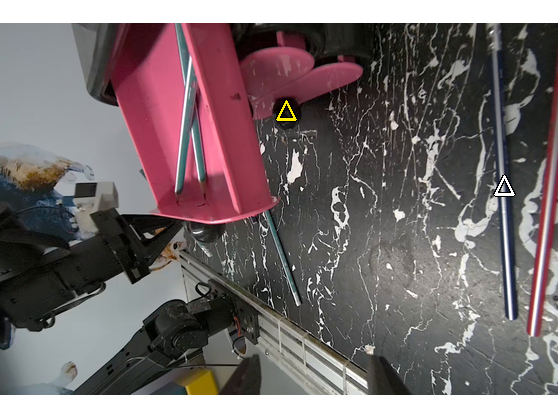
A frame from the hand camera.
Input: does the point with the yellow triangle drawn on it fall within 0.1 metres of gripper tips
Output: no
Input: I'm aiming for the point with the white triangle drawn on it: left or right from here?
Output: right
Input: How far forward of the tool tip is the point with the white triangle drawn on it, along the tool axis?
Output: 0.102 metres
